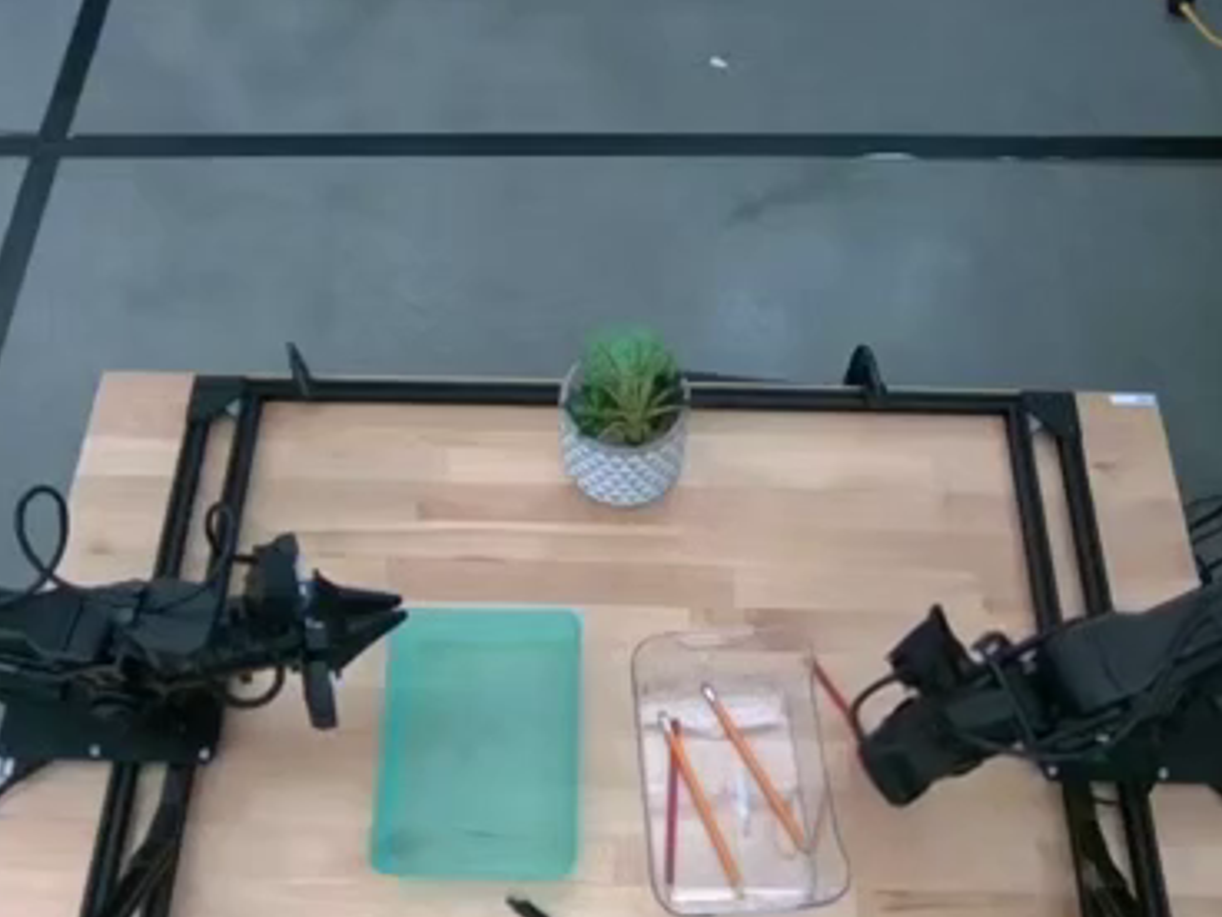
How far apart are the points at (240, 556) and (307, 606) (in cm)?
7.8
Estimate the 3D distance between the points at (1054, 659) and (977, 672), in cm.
12.0
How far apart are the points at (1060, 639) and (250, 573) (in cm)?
62.6
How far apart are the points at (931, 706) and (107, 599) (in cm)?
65.1
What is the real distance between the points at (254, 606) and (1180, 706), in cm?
77.3
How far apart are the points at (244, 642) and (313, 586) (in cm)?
8.6
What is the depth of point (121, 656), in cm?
81.9
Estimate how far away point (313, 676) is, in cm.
84.0
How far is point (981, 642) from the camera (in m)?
0.94
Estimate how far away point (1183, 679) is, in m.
0.88
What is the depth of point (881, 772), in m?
0.88
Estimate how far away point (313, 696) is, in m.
0.83
